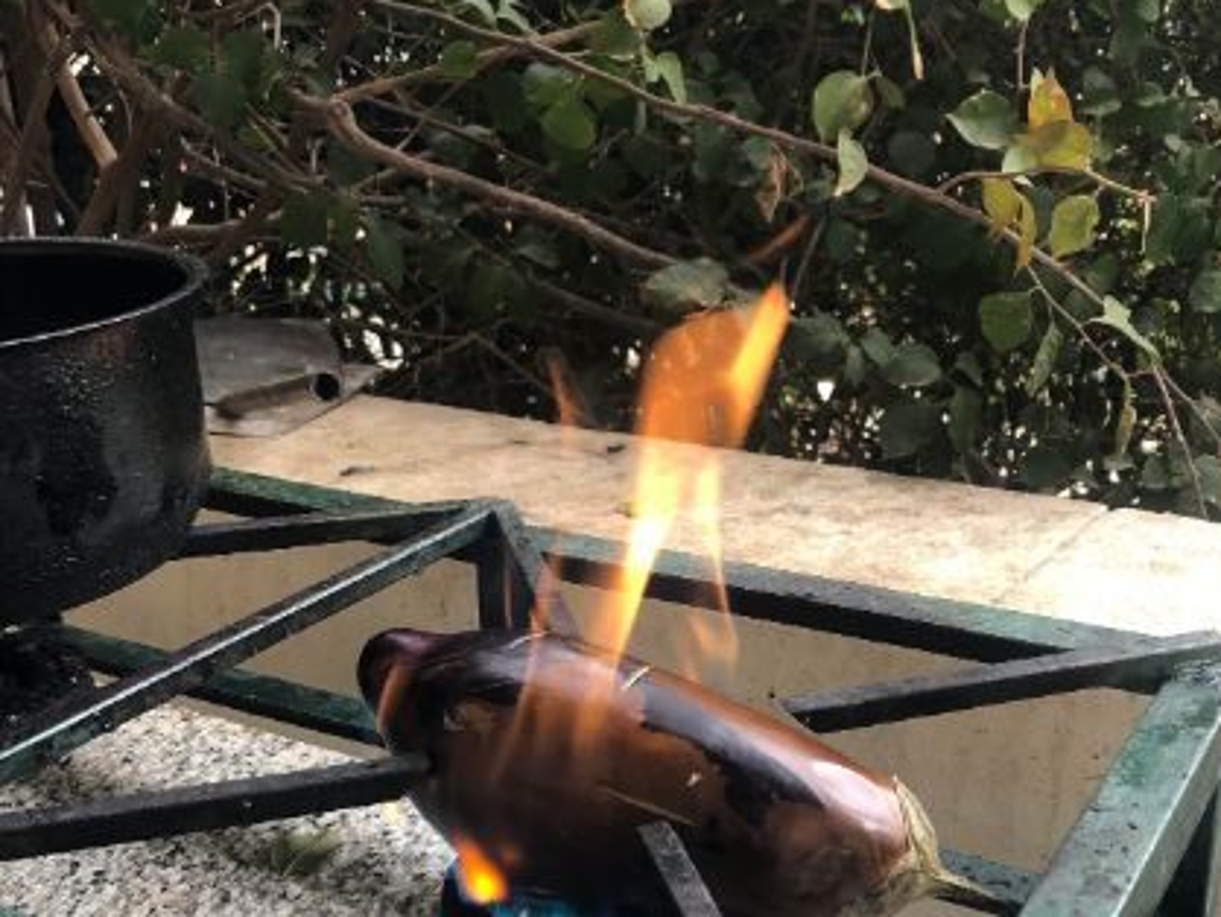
Operator: Grasp planning: width of the eggplant at <635, 769>?
a. 2.1 inches
b. 4.3 inches
c. 3.0 inches
d. 1.4 inches
Robot: c
